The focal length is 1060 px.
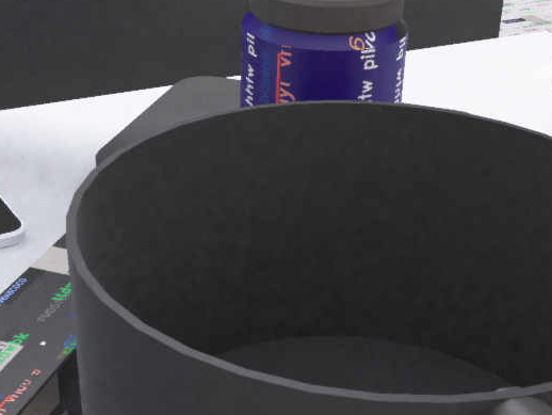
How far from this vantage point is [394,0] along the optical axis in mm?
460

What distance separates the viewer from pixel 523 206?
422 millimetres

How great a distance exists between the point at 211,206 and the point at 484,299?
4.80 inches

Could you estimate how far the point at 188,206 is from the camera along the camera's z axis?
1.384 feet

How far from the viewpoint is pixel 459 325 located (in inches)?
18.13

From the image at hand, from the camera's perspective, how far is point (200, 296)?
1.457ft

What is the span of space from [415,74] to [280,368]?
0.402m

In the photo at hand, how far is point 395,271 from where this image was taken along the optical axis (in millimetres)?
462

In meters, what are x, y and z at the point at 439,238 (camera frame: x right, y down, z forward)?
(0.069, 0.013, 0.450)

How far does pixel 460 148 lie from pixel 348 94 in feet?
0.194

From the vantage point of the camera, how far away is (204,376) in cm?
27.1

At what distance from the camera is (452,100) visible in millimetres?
758

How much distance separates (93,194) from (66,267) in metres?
0.109

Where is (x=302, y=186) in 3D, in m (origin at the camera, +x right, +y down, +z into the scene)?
(0.011, -0.009, 0.445)

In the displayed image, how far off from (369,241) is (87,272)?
180 millimetres

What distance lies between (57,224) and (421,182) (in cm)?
22.2

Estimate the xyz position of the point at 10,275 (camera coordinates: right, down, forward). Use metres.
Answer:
(-0.132, 0.034, 0.524)

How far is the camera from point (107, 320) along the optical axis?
0.962ft
